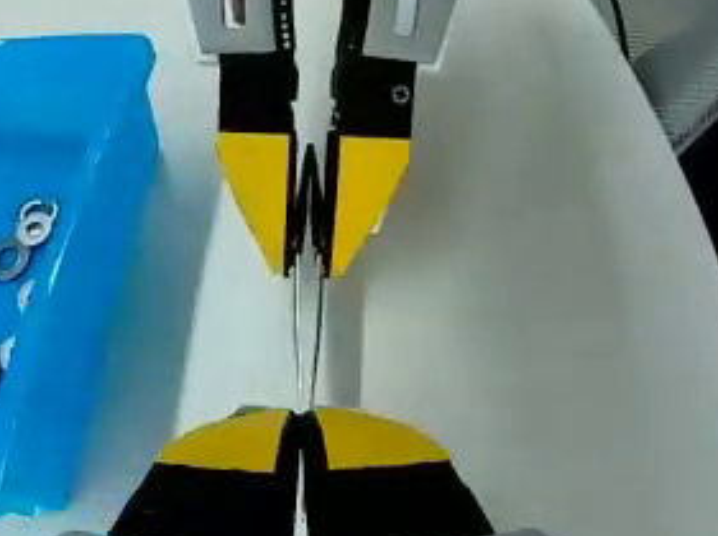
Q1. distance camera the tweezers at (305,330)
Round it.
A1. It's 18 cm away.

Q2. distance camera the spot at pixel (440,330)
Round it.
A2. It's 18 cm away.

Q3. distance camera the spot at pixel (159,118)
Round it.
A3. It's 22 cm away.

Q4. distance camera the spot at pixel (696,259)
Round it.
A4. It's 20 cm away.

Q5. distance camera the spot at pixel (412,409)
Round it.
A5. It's 17 cm away.

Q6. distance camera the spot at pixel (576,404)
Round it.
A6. It's 17 cm away.

